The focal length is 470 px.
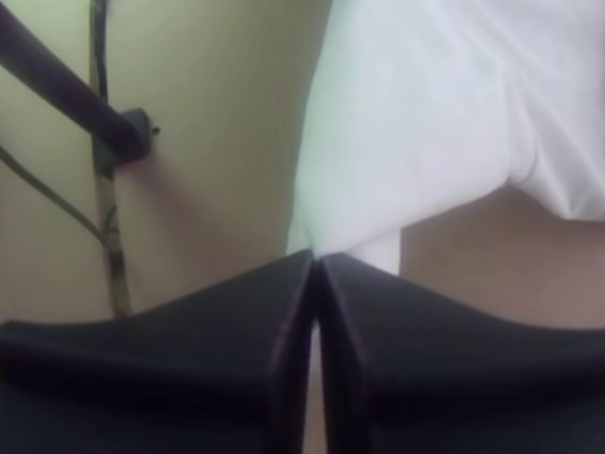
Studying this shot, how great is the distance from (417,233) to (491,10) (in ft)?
0.65

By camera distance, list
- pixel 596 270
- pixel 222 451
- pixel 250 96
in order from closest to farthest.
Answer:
pixel 222 451
pixel 596 270
pixel 250 96

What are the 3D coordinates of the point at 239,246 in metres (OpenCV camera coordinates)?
(-0.047, 0.015, 0.351)

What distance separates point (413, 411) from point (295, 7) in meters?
0.40

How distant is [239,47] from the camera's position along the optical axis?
383 mm

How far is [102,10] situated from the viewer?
410mm

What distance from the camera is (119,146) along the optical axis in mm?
359

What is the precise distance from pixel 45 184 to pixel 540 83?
0.44 metres

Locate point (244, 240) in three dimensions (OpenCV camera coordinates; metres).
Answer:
(-0.043, 0.011, 0.352)

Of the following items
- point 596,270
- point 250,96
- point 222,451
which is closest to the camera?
point 222,451

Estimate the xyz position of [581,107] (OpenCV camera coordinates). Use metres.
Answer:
(0.229, -0.090, 0.327)

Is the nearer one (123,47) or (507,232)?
(507,232)

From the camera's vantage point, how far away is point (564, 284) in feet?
1.03

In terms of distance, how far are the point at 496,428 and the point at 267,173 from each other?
327 mm

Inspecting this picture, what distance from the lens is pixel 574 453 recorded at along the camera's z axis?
0.116 feet

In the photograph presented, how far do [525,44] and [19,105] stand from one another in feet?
1.58

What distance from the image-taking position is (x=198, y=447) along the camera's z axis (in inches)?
1.54

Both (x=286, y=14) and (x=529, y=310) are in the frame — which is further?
(x=286, y=14)

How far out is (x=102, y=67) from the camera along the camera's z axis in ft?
1.30

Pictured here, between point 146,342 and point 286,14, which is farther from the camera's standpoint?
point 286,14

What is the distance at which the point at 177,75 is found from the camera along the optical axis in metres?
0.39

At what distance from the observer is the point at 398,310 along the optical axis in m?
0.06
